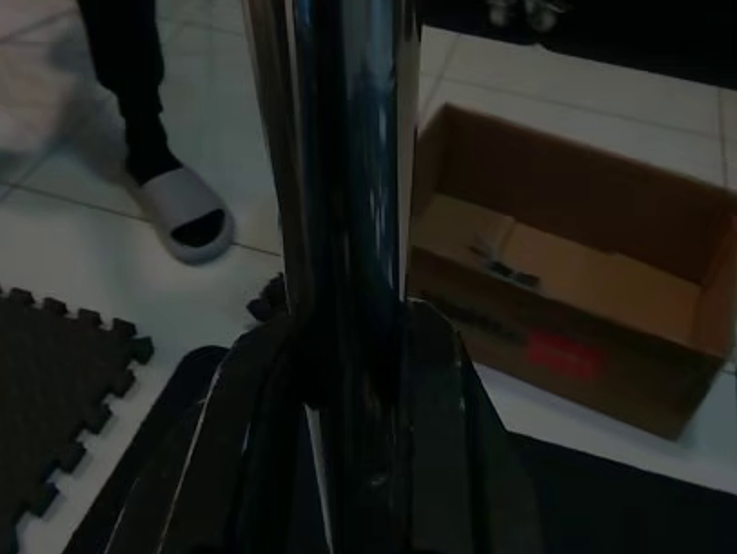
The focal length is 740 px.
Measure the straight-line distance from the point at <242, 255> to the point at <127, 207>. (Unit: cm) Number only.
19.5

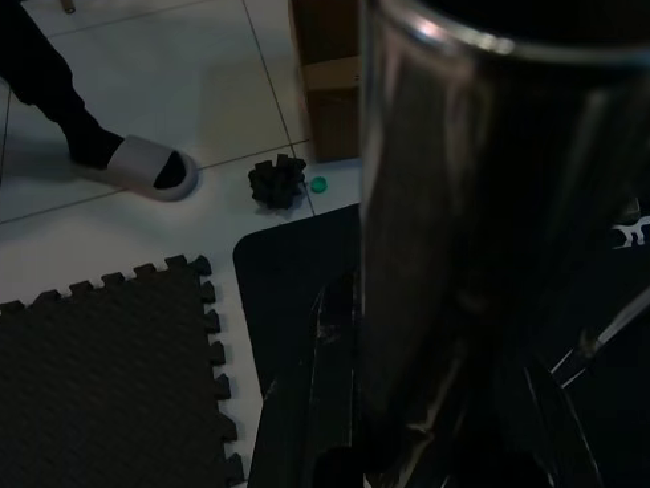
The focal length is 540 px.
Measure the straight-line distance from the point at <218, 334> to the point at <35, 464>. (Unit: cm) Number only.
26.4

